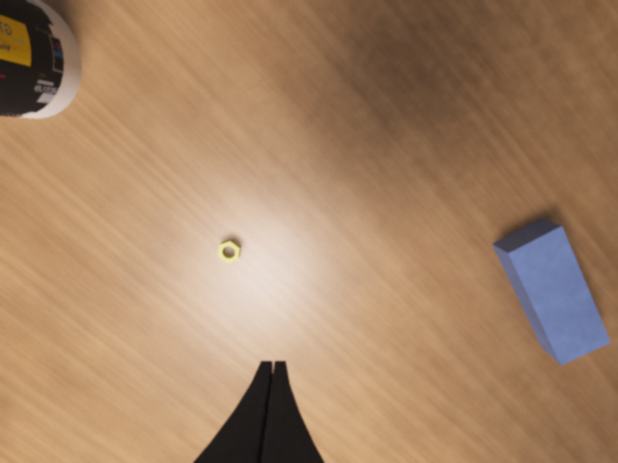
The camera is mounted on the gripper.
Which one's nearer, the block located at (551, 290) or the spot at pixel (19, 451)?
block located at (551, 290)

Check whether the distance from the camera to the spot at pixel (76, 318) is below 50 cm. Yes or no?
yes

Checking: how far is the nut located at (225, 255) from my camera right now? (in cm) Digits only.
22.3

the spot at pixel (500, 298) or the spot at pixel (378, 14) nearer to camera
spot at pixel (378, 14)

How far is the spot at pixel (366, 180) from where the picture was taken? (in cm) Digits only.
21.4

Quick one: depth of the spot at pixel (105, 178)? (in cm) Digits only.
21.4

